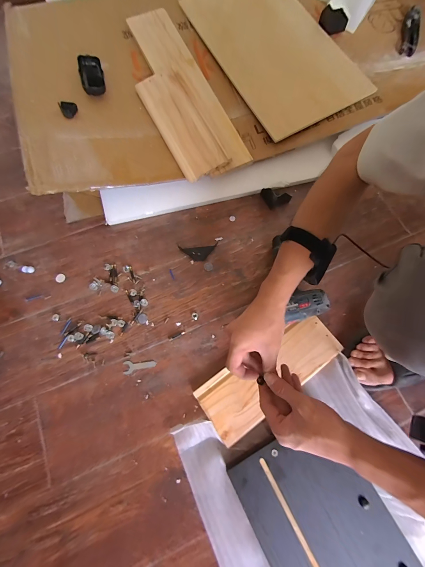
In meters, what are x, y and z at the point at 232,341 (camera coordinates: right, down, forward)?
(0.029, 0.084, 0.338)

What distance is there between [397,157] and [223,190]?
0.379 meters

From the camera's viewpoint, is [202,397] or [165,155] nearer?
[202,397]

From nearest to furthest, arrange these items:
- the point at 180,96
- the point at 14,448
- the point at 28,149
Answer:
the point at 14,448 → the point at 28,149 → the point at 180,96

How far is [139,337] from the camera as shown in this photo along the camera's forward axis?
0.493 meters

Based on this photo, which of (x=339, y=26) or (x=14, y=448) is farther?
(x=339, y=26)

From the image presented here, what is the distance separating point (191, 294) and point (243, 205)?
0.269 metres

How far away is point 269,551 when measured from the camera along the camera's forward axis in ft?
1.186

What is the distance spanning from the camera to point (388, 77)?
58.6 cm

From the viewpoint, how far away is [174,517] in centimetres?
39.7

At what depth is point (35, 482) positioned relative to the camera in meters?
0.408

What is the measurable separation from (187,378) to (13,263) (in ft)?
1.545

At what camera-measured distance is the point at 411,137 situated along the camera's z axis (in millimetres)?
231

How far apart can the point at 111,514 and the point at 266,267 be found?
54.2 cm

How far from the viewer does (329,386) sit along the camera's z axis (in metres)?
0.459

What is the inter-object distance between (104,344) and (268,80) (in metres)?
0.772

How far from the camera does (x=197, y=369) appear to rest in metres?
0.474

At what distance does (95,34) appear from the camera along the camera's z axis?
0.607m

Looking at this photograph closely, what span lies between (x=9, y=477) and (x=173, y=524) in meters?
0.299

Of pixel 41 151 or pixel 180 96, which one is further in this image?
pixel 180 96

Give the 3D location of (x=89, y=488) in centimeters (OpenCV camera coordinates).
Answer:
(-21.7, 36.0, 40.9)

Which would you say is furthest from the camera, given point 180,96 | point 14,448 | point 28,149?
point 180,96

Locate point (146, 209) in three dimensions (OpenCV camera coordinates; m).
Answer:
(-0.158, -0.178, 0.561)
